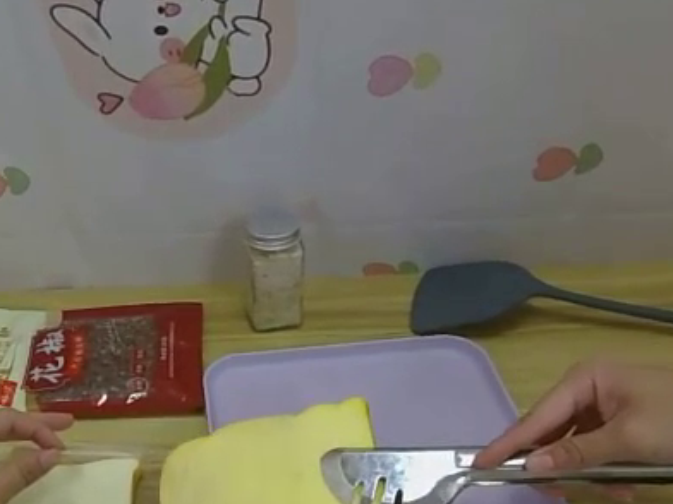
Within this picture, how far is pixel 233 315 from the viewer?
693 millimetres

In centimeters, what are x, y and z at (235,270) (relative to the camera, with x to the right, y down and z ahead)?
(-8.9, 1.8, 72.0)

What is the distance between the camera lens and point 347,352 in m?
0.641

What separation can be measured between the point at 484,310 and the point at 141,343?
0.916ft

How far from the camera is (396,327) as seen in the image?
27.22 inches

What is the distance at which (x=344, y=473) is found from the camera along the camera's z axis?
480 mm

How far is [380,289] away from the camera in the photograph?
73.2 centimetres

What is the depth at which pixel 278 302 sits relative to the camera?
652mm

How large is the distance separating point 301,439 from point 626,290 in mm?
342

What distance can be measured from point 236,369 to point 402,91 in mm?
255

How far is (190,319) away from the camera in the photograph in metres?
0.675

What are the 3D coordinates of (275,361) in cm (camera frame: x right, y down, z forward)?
(-4.7, 9.4, 62.6)

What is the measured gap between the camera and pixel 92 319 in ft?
2.202

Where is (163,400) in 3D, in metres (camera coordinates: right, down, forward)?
(-0.130, 0.125, 0.599)

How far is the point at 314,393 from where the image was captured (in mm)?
595

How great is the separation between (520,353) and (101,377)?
1.053 feet
